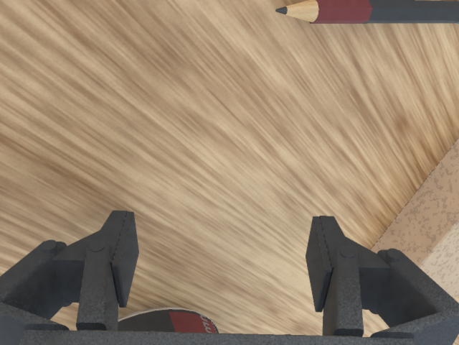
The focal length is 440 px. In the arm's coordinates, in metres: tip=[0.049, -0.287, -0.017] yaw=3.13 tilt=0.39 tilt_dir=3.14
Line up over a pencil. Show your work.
Pencil: at (374, 11)
Going straight down, the gripper lands at: (199, 192)
Offset right in the image ≈ 0.063 m
Offset up in the image ≈ 0.072 m
Image right, in the arm's axes = (cos(yaw), sin(yaw)) = (cos(3.13), sin(3.13)) = (-1.000, 0.012)
Image up, in the arm's axes = (-sin(yaw), cos(yaw)) = (-0.012, -1.000)
Move = offset right × image right + offset up × image up = 0.063 × (-1.000, 0.012) + 0.072 × (-0.012, -1.000) = (-0.064, -0.071) m
Goal = tip + move = (0.049, -0.287) + (-0.064, -0.071) = (-0.015, -0.358) m
Distance to move = √((-0.064)² + (-0.071)²) = 0.096 m
Lined up before the move (within 0.02 m)? 0.096 ≥ 0.02, so no
